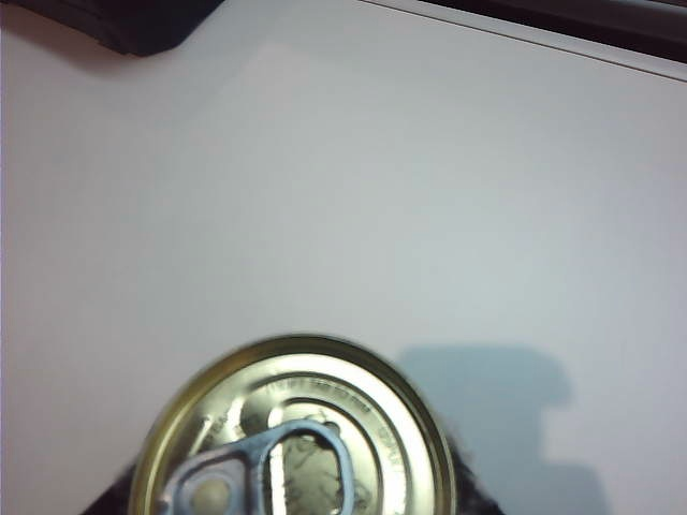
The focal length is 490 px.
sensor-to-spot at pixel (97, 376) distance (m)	0.32
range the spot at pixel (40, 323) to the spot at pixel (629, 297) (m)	0.38
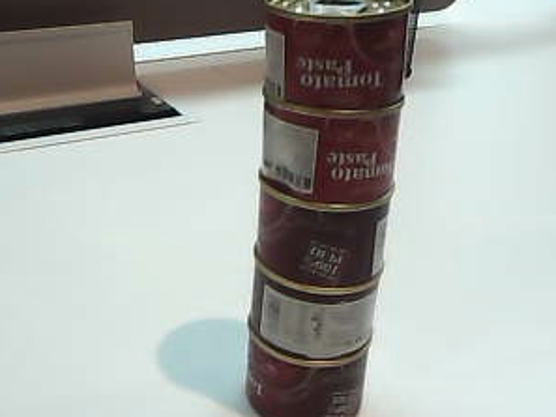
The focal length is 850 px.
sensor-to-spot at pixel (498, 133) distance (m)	0.69
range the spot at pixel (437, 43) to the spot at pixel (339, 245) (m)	0.63
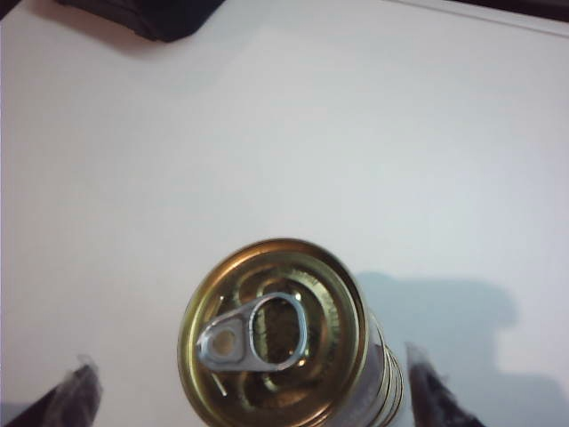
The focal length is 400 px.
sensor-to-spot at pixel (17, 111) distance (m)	0.55
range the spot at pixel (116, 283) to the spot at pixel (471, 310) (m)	0.29
